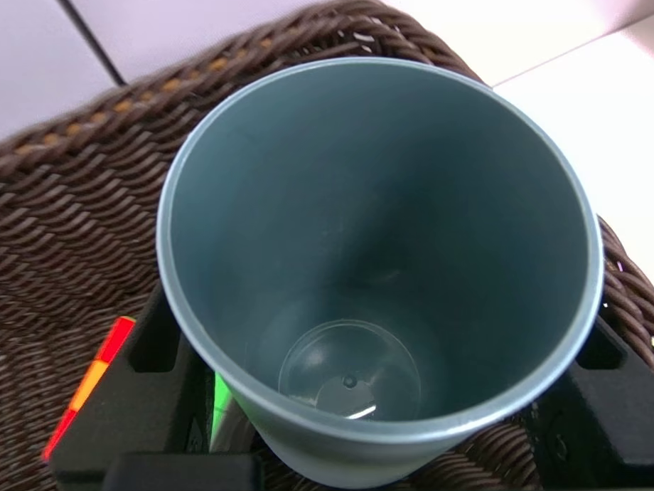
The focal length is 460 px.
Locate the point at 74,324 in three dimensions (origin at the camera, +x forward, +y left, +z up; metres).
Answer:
(0.243, 0.137, -0.043)

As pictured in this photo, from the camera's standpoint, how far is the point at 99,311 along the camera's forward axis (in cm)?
24.4

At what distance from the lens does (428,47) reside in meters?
0.175

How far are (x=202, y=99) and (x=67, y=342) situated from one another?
14.9 cm

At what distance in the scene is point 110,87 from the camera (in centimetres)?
18.6

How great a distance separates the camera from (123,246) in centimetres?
22.6

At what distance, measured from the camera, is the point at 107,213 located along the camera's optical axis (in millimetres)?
209

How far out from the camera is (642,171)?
0.260 m

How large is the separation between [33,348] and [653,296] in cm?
27.4

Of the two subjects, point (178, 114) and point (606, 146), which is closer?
point (178, 114)

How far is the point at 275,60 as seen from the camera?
0.630ft

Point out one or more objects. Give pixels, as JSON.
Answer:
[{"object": "cup", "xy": [375, 225]}, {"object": "multicoloured puzzle cube", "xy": [92, 377]}]

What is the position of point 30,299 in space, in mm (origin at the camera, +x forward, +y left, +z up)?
(224, 149, -27)

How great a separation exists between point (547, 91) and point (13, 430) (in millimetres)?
358

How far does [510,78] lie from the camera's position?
305 mm

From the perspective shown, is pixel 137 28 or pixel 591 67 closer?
pixel 137 28

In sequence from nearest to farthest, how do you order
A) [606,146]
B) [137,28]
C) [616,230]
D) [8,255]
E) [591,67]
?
1. [137,28]
2. [8,255]
3. [616,230]
4. [606,146]
5. [591,67]

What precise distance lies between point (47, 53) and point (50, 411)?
0.167m
